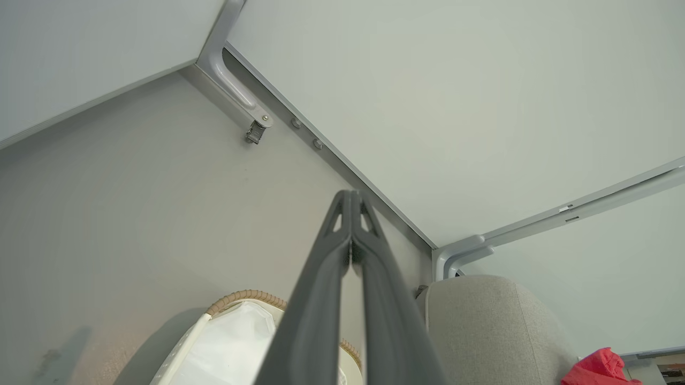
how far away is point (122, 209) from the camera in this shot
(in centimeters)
44.5 centimeters
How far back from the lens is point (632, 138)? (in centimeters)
59.2 centimeters
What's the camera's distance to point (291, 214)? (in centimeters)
70.4 centimeters
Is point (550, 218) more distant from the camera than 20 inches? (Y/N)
Y
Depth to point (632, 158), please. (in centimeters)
62.1 centimeters
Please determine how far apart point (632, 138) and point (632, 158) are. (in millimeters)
61 millimeters
